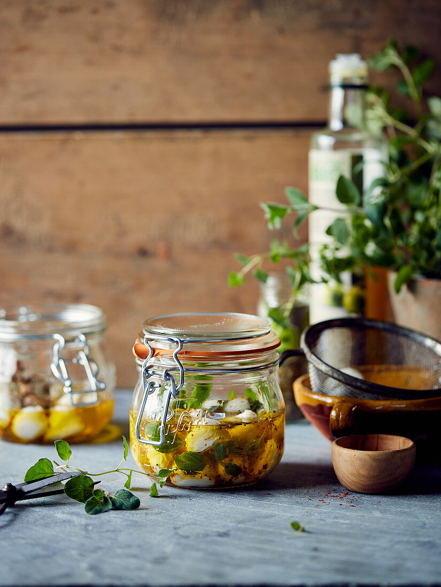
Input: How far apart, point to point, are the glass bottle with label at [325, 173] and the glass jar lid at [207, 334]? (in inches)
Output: 9
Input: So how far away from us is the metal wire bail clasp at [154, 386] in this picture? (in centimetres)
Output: 59
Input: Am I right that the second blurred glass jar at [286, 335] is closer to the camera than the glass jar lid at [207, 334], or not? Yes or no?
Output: No.
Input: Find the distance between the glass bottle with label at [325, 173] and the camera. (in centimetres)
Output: 75
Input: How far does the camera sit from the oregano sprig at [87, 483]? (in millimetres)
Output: 575
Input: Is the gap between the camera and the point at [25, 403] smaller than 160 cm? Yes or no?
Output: Yes.
